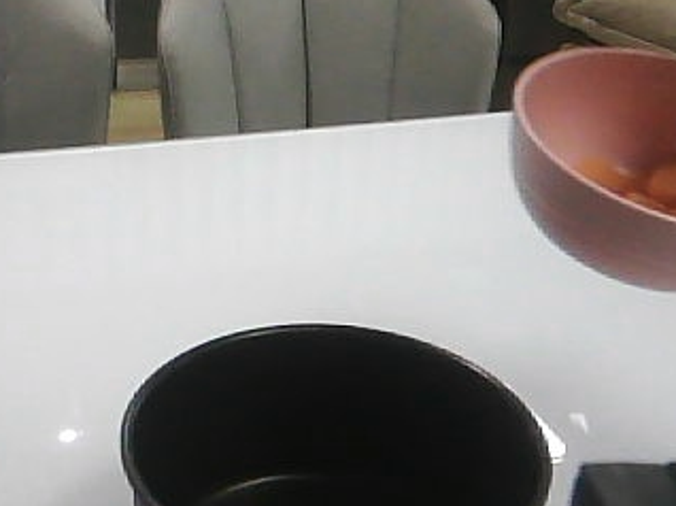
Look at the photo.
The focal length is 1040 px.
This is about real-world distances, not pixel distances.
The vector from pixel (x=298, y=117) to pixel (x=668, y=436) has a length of 36.5 inches.
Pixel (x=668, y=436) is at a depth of 22.5 inches.
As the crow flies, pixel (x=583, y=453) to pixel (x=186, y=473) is 8.4 inches.
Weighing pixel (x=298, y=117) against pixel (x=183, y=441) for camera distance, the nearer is pixel (x=183, y=441).
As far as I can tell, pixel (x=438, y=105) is 55.7 inches from the camera.
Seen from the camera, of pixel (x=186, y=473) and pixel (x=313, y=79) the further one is pixel (x=313, y=79).
